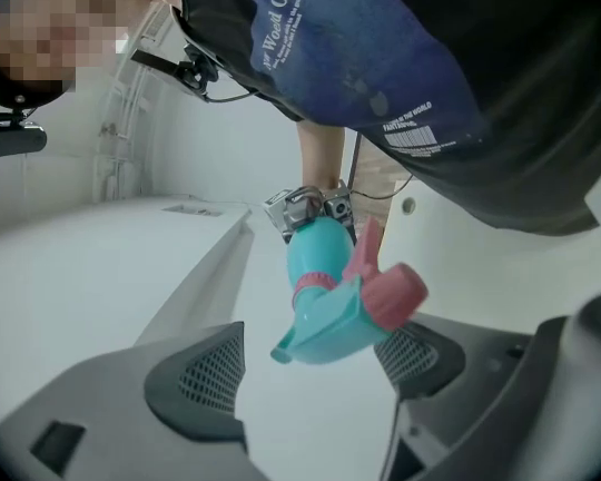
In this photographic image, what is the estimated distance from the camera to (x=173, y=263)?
1.790 feet

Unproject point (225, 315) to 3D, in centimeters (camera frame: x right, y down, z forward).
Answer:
(-28.3, 28.5, 58.7)

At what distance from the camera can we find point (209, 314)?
571 mm

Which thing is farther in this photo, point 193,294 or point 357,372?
point 193,294

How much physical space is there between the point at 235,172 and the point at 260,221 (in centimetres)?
83.7

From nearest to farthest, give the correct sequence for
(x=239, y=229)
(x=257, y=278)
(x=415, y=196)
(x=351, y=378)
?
(x=351, y=378) < (x=415, y=196) < (x=257, y=278) < (x=239, y=229)

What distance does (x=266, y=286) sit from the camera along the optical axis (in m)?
0.838

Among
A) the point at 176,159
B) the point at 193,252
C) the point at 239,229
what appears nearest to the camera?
the point at 193,252

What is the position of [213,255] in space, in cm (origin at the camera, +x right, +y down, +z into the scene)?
(-43.8, 7.9, 79.9)

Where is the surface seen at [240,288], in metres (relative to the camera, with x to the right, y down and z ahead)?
(-0.284, 0.232, 0.774)

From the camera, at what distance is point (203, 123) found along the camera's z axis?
6.062 feet

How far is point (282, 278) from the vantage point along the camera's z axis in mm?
938

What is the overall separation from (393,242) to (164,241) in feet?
3.406

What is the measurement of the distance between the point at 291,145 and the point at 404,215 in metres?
2.064

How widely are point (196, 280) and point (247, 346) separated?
315mm

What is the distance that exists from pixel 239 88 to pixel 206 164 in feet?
3.919

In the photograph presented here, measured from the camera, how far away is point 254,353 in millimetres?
459

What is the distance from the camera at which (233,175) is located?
2128 mm

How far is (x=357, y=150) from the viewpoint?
7.560 ft

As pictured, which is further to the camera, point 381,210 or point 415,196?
point 381,210

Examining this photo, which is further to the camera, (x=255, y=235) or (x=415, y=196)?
(x=255, y=235)

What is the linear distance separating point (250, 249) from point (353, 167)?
6.630 feet

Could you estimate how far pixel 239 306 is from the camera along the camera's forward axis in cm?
65.2
